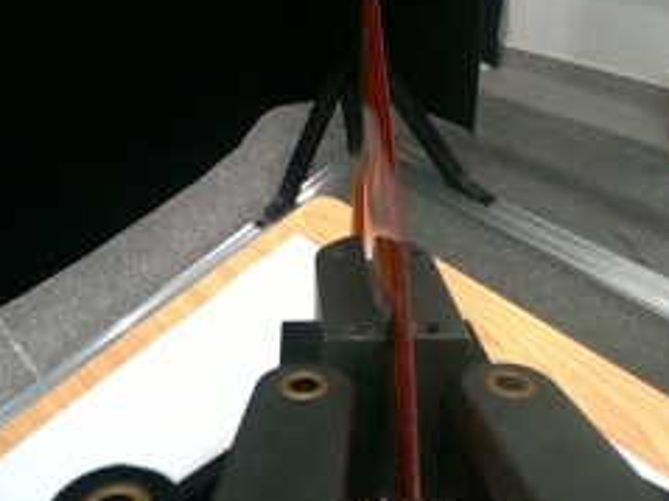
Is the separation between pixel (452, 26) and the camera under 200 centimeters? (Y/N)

Y.

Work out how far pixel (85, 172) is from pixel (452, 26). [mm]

799 millimeters.

